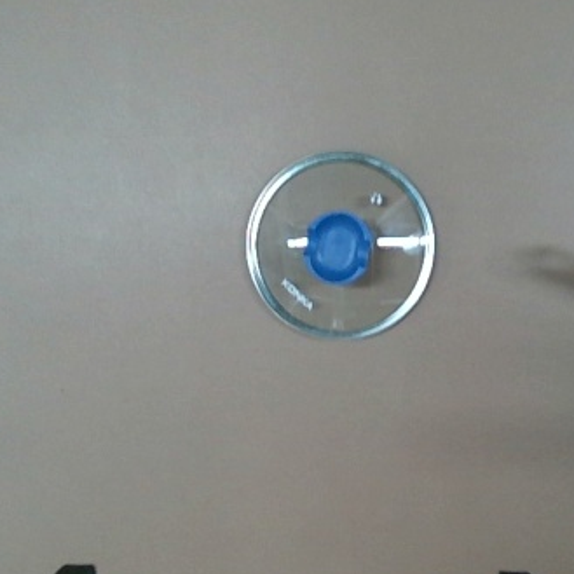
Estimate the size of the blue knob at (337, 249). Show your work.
Real size ≈ 6.1 cm
Endpoints: (332, 283), (344, 211)
Apparent size = √((344 - 332)² + (283 - 211)²) = 73 px
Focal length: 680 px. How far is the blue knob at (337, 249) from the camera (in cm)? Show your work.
Distance = focal length · real size / apparent size = 680 · 6.1 / 73 = 56.8 cm
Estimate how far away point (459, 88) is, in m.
0.605
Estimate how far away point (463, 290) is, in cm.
63.2
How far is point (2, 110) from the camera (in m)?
0.620
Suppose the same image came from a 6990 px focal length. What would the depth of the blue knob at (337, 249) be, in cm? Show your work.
Distance = focal length · real size / apparent size = 6990 · 6.1 / 73 = 584.1 cm
